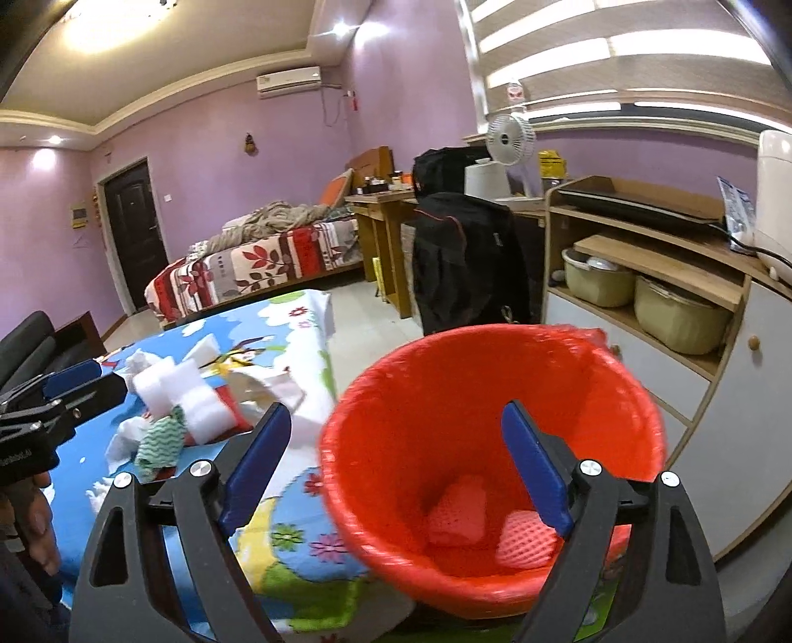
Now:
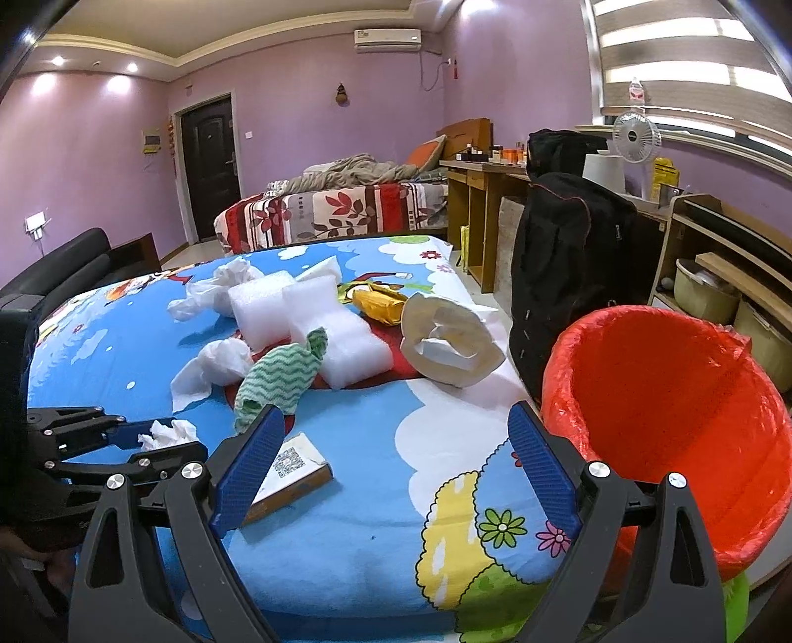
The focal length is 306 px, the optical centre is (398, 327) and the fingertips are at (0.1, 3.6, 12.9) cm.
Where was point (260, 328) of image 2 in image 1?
[153, 406]
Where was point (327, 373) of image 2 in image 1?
[192, 434]
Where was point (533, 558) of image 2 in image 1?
[306, 561]
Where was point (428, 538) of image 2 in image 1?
[241, 542]
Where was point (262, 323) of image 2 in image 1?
[153, 402]
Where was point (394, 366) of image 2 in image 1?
[238, 423]
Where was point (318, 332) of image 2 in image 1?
[177, 407]
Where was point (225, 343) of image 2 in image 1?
[129, 421]
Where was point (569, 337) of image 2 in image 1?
[359, 381]
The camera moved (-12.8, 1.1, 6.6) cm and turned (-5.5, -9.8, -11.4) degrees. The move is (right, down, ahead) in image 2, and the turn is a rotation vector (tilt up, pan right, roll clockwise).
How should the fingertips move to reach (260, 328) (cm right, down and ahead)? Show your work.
Same point in image 1: (153, 406)
Lens distortion: too large to triangulate
Depth ~ 26.8 cm
Right of the camera ~ -13.0 cm
Down from the camera ~ 0.1 cm
Offset = (right, down, depth) - fingertips = (-13.0, 0.1, 26.8) - (0.1, 3.6, 12.9) = (-13.1, -3.5, 13.9) cm
Is that point where the fingertips would close? no
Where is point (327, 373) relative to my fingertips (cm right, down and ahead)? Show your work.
Same point in image 1: (192, 434)
Lens distortion: too large to triangulate
Depth ~ 22.2 cm
Right of the camera ~ -5.3 cm
Down from the camera ~ 3.4 cm
Offset = (right, down, depth) - fingertips = (-5.3, 3.4, 22.2) - (0.1, 3.6, 12.9) = (-5.4, -0.2, 9.3) cm
Is that point where the fingertips would close? no
